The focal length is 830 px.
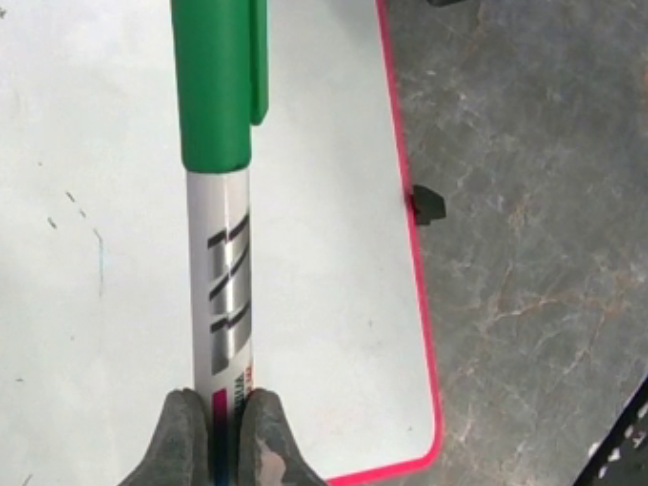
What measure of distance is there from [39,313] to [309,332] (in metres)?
0.153

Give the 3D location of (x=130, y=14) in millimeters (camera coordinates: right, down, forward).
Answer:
(-77, -91, 328)

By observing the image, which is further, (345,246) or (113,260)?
(345,246)

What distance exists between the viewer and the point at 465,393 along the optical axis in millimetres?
488

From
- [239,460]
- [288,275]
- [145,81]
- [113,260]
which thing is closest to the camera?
[239,460]

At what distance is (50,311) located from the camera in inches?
10.60

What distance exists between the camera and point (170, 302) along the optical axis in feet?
1.017

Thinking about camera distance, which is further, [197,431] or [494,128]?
[494,128]

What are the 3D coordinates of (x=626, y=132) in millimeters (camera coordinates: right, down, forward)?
(189, -69, 548)

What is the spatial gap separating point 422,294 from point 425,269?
3.4 cm

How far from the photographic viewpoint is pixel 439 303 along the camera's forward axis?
1.628 ft

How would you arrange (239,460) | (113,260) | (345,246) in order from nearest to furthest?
(239,460), (113,260), (345,246)

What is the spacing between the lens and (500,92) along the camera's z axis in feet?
1.757

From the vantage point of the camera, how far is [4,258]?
261 mm

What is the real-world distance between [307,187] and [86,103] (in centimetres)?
14.1

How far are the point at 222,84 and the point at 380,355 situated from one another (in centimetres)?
31.8

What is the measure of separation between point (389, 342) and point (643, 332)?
0.180 m

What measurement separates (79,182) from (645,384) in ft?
1.237

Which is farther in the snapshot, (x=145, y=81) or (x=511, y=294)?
(x=511, y=294)

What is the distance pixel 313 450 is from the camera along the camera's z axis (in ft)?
1.208

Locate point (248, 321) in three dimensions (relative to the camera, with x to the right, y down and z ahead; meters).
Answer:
(-0.013, 0.013, 0.136)

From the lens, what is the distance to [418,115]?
0.521 metres

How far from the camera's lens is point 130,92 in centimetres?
31.9
